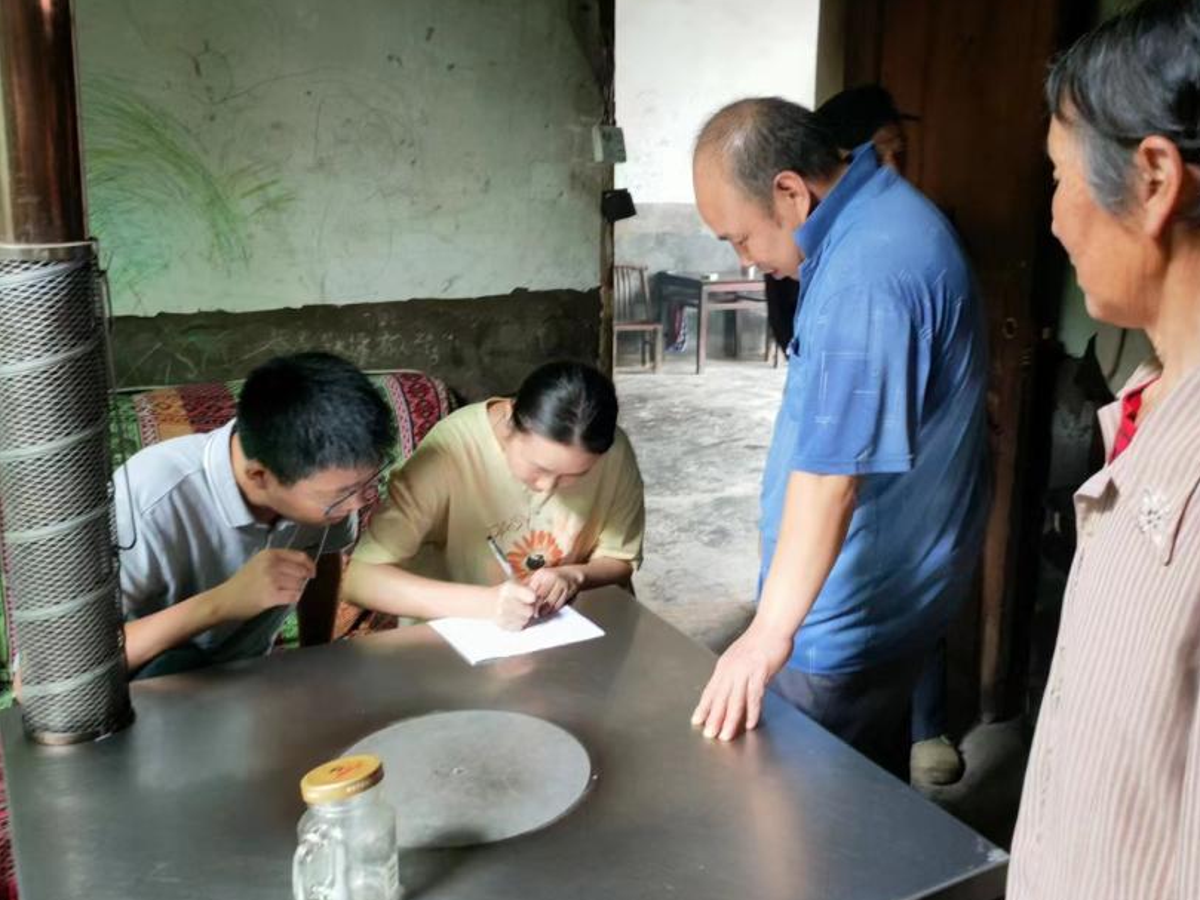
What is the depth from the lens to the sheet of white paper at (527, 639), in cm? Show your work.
Edges: (447, 643), (599, 626)
Actual size across the line of sight ≈ 22.5 cm
Size in pixels = sqrt((599 - 447)^2 + (643 - 626)^2) = 153 px
Focal length ≈ 1110 px
Distance = focal length * actual size / size in pixels = 1110 * 22.5 / 153 = 163.2 cm
